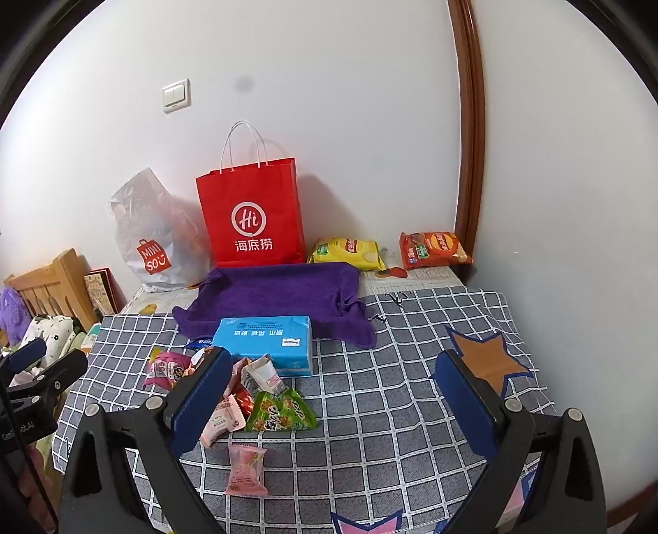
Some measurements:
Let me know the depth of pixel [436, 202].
67.0 centimeters
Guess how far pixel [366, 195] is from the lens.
65.2 centimeters
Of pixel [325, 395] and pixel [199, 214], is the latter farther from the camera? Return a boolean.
True
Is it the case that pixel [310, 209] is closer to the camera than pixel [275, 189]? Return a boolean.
False
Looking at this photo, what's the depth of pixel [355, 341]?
42.0 centimeters
